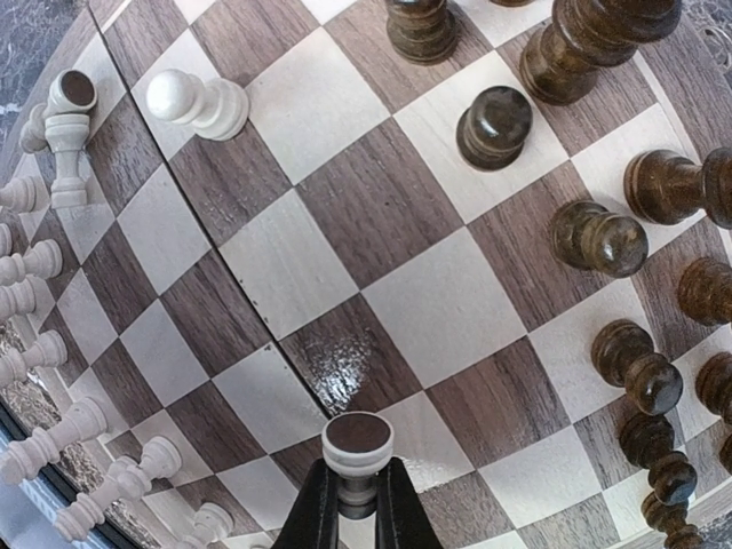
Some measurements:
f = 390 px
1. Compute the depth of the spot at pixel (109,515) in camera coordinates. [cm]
approximately 21cm
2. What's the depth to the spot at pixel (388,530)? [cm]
approximately 6cm
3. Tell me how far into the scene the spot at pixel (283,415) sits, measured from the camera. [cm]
approximately 11cm
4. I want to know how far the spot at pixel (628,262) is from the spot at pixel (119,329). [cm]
approximately 15cm
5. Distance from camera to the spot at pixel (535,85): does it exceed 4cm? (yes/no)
yes
